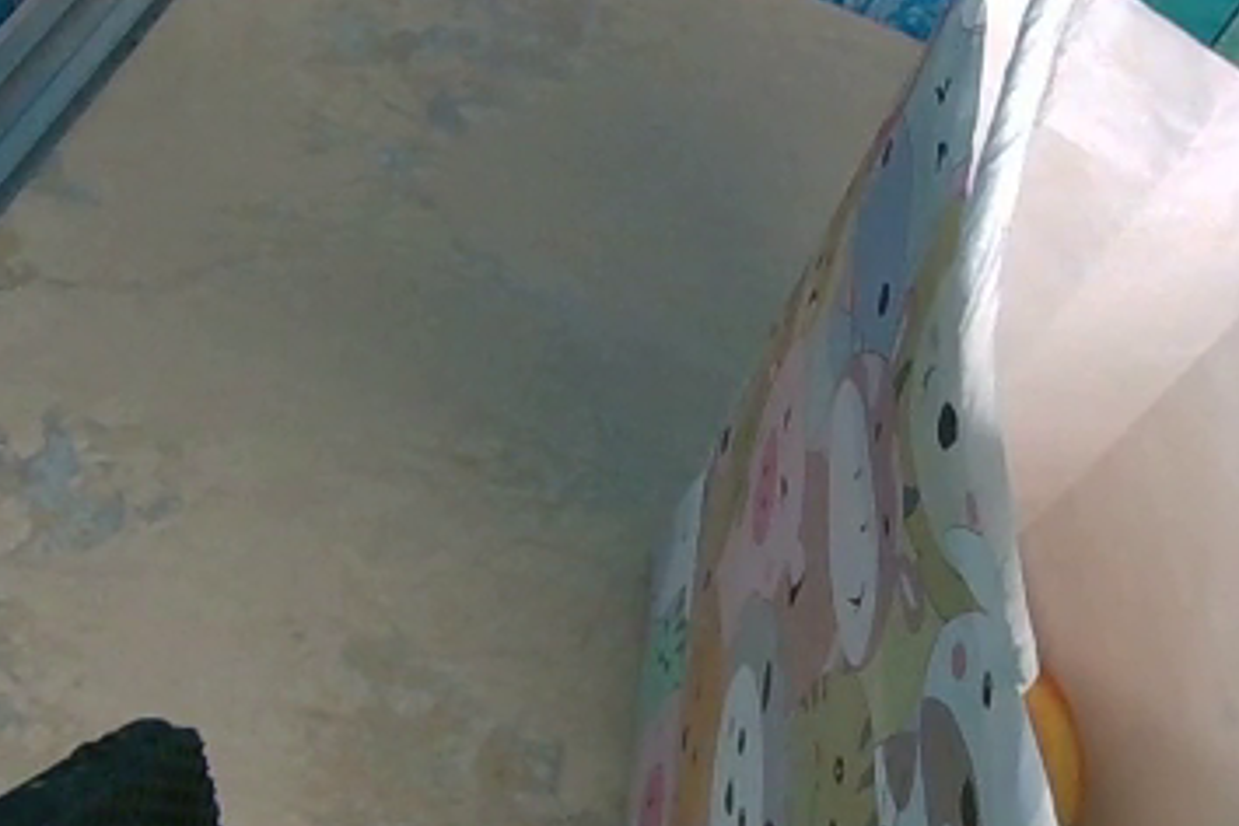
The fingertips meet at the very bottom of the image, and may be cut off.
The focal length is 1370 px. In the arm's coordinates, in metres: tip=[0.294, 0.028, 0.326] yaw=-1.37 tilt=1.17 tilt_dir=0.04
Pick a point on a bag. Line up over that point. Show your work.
Bag: pixel (1163, 383)
Spot straight below the gripper: below the picture
Gap right in the picture: about 0.145 m
Gap up in the picture: about 0.170 m
Picture right, in the arm's axes = (cos(yaw), sin(yaw)) = (cos(-1.37), sin(-1.37)) = (0.199, -0.980)
Picture up, in the arm's axes = (-sin(yaw), cos(yaw)) = (0.980, 0.199)
Move = gap right * picture right + gap up * picture up = 0.145 * (0.199, -0.980) + 0.170 * (0.980, 0.199) = (0.195, -0.108) m
New position = tip + move = (0.294, 0.028) + (0.195, -0.108) = (0.489, -0.080) m
Length of the move = sqrt(0.195^2 + (-0.108)^2) = 0.223 m
Already lined up (within 0.02 m)? 0.223 >= 0.02, so no
